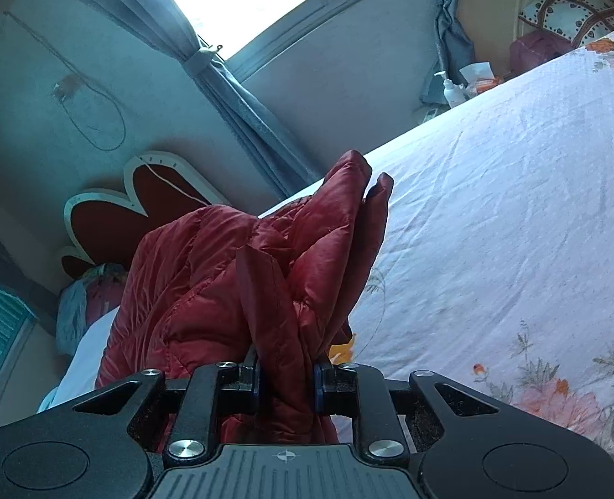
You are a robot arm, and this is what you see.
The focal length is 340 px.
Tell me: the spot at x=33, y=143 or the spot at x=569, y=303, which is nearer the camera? the spot at x=569, y=303
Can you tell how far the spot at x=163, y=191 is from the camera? 1.480 m
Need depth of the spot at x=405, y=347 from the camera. 0.230 m
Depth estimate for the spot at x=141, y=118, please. 1.298 m
